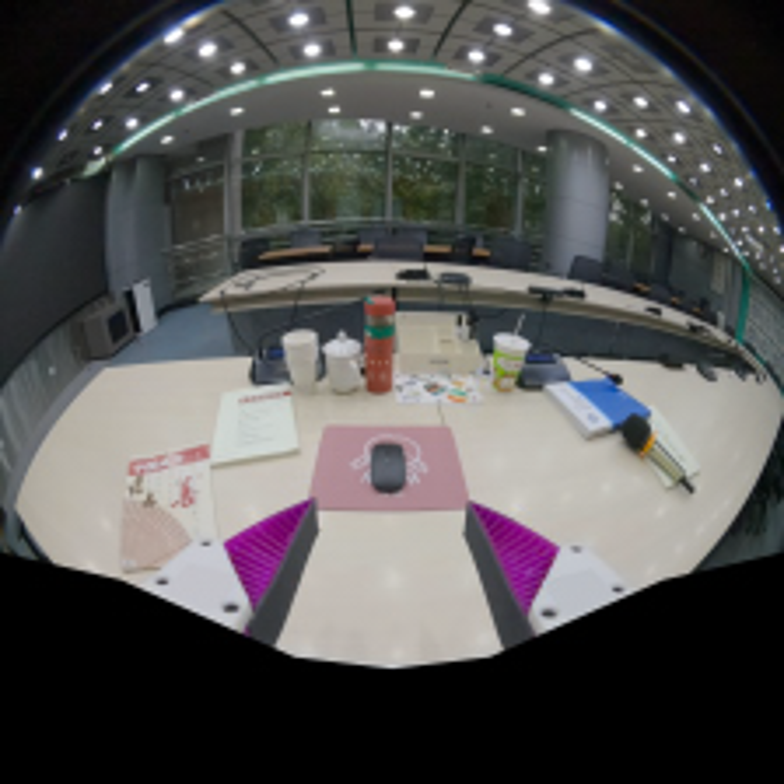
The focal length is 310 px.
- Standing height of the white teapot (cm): 12.2
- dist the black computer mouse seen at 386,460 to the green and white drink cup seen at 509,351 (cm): 38.5
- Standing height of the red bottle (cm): 21.9
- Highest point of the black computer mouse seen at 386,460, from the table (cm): 1.9
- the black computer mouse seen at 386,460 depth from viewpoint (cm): 52.4
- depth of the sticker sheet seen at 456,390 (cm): 75.3
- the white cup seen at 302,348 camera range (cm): 64.6
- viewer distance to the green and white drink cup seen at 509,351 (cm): 67.7
